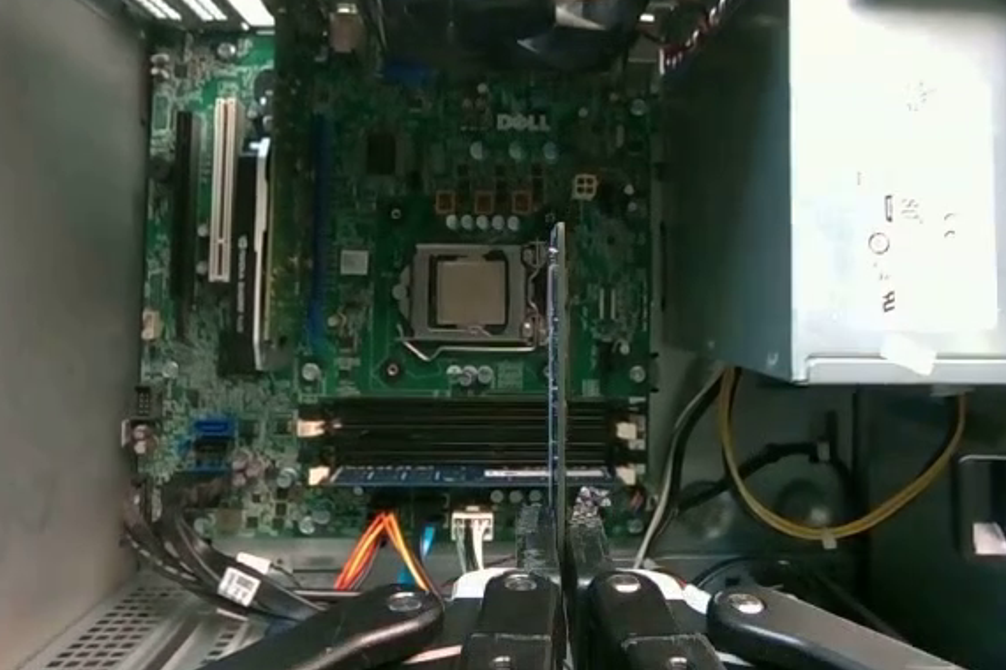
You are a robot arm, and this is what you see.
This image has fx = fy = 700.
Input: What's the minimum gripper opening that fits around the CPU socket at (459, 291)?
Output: Maybe 61 mm.
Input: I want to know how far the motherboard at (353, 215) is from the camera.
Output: 339 mm.
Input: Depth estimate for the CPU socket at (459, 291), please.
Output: Its depth is about 334 mm.
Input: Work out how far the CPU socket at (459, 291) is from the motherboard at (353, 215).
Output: My estimate is 64 mm.
